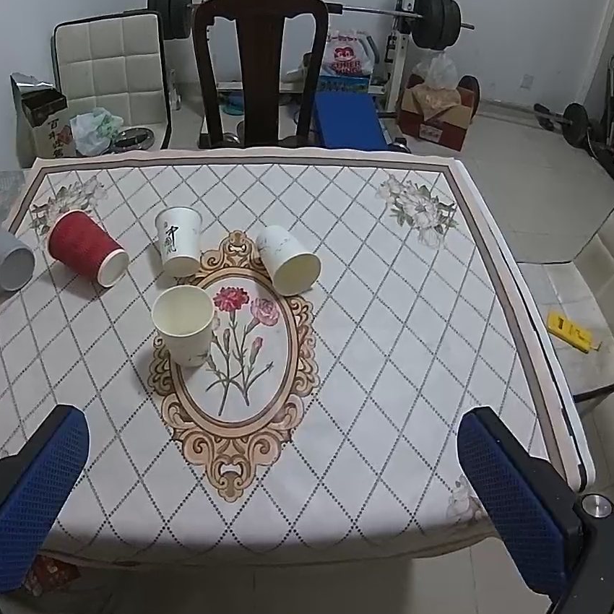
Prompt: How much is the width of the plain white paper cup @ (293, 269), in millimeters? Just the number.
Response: 62

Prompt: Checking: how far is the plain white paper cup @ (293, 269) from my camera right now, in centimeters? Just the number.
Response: 60.3

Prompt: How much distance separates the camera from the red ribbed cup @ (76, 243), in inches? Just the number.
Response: 23.6

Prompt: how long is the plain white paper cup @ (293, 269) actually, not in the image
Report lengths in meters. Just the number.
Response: 0.101

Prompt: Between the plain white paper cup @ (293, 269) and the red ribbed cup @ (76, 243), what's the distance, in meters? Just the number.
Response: 0.313

